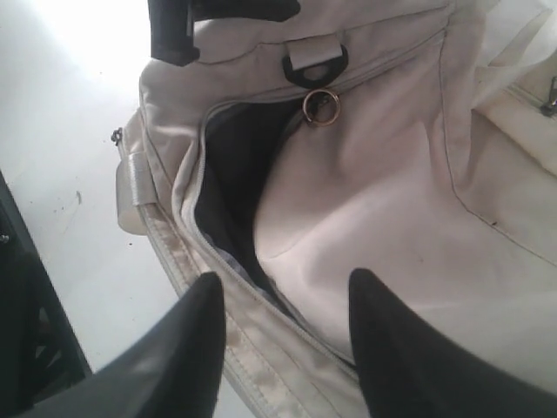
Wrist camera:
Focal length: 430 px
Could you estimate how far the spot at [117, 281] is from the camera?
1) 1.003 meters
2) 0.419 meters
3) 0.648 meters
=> 2)
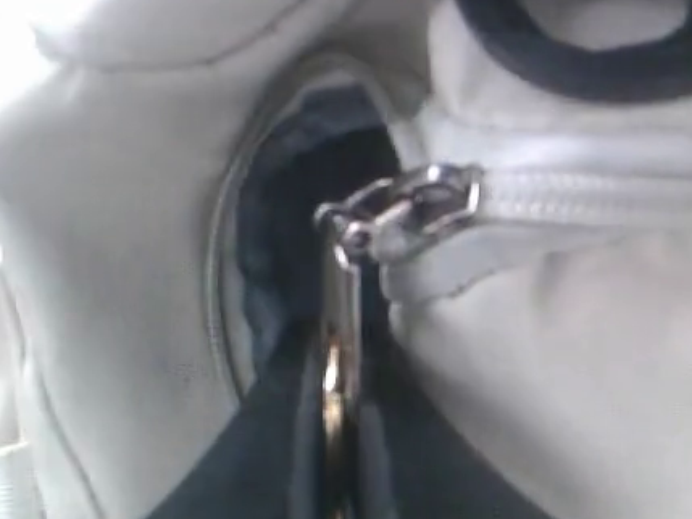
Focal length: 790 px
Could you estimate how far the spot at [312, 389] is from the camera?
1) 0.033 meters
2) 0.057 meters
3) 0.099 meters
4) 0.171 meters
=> 3)
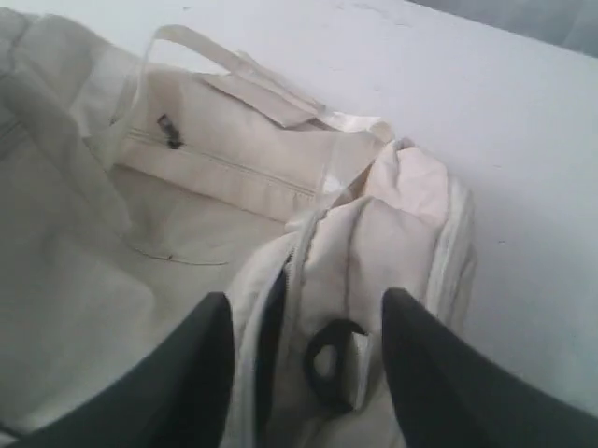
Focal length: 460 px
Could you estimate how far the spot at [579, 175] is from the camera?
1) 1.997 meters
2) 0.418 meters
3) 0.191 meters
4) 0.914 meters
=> 2)
